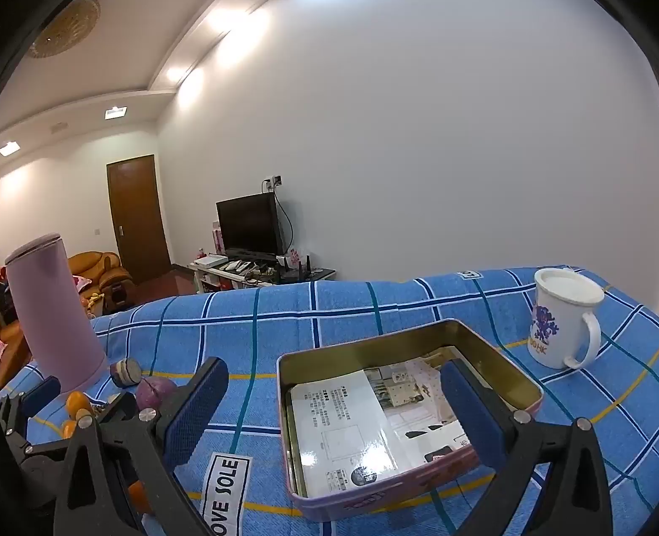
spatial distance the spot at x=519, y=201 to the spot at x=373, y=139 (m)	0.795
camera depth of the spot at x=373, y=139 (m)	1.243
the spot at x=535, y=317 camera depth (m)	0.227
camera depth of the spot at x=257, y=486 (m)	0.138
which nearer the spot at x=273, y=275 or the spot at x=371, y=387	spot at x=371, y=387
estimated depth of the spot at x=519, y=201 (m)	0.877
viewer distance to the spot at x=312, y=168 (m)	1.551
